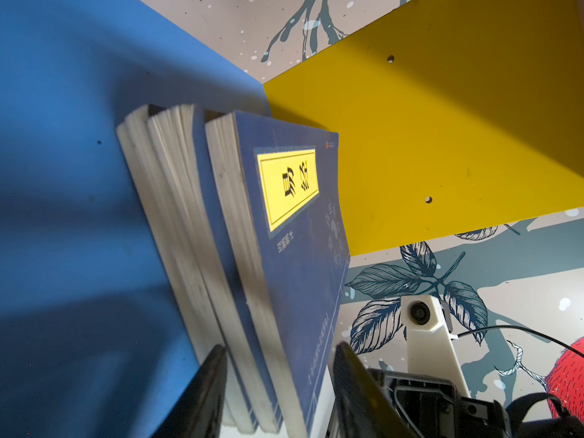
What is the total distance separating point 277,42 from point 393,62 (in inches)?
11.83

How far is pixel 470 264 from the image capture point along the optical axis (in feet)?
1.812

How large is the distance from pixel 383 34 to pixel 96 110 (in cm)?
24.3

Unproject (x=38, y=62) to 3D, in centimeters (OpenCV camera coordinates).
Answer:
(-8.5, -4.9, 7.7)

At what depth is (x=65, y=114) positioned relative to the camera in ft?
0.267

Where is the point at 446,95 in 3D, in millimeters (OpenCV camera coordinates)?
(136, -102, 223)

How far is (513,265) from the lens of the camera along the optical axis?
1.719 ft

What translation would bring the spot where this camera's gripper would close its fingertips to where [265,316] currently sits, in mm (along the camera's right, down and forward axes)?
(-5, -13, 3)

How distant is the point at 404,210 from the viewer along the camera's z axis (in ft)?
0.815

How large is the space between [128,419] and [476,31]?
320mm

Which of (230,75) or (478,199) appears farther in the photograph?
(478,199)

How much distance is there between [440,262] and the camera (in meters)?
0.573

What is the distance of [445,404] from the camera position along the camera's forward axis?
20.4 cm

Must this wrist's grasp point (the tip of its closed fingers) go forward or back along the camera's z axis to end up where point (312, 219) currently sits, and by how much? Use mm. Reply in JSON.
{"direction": "forward", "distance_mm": 69}

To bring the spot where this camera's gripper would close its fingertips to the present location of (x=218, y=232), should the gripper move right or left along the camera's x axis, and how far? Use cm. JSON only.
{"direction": "left", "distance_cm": 2.2}

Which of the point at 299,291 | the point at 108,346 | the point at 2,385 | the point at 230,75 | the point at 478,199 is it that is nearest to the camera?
the point at 2,385

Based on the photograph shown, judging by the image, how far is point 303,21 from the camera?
1.385 ft

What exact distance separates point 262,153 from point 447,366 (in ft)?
0.839

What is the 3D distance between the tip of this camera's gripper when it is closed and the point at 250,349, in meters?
0.011

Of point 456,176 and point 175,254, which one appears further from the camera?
point 456,176

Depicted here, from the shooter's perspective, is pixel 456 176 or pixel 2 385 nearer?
pixel 2 385

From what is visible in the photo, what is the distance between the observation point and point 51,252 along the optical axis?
0.232ft

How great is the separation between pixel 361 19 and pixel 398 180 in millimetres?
373

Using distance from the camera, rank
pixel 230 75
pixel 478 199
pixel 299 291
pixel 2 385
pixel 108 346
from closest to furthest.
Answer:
pixel 2 385 < pixel 108 346 < pixel 299 291 < pixel 230 75 < pixel 478 199

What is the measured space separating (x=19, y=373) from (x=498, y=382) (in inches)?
29.96

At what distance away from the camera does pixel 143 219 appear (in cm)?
10.0

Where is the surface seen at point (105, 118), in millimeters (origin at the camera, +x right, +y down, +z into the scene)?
(-75, -38, 94)
